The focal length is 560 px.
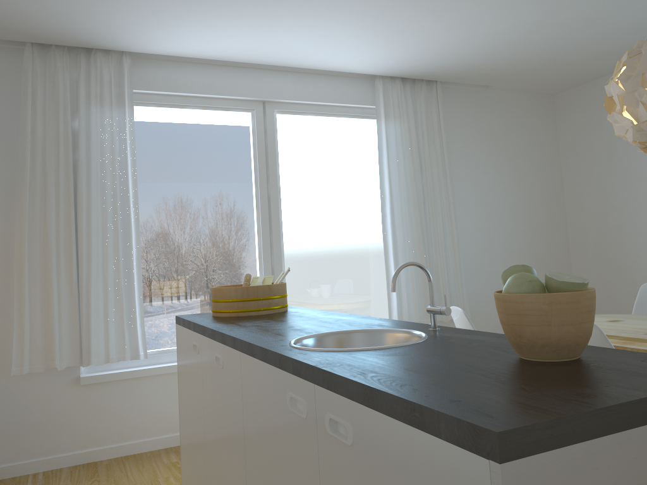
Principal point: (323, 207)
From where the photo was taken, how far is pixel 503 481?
72cm

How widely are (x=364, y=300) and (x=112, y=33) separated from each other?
2.73m

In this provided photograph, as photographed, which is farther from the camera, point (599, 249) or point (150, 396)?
point (599, 249)

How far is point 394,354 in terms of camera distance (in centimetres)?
134

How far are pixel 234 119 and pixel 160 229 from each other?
1019 mm

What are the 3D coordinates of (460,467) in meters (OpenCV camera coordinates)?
(0.19, 0.37, 0.79)

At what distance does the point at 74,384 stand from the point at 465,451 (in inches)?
134

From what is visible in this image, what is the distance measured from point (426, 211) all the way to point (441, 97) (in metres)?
1.05

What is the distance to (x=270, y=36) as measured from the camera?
12.3 feet

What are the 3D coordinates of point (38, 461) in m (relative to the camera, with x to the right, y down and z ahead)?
(-1.75, 1.57, 3.44)

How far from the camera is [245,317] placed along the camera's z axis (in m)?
2.52

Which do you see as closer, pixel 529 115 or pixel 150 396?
pixel 150 396

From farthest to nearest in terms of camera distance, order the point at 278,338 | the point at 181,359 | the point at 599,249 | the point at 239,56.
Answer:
the point at 599,249 → the point at 239,56 → the point at 181,359 → the point at 278,338

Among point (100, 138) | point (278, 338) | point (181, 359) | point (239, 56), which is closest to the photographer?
point (278, 338)

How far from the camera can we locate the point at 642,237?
481 centimetres

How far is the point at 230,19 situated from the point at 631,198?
3729 millimetres

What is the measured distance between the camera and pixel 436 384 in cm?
100

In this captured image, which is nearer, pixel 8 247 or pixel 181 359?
pixel 181 359

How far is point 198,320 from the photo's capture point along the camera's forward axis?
254cm

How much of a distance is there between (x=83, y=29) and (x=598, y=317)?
12.1 ft

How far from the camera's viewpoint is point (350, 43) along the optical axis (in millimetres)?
3958

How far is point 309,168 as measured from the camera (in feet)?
14.9

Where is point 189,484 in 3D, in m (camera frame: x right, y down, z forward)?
(-0.63, 1.30, 2.62)
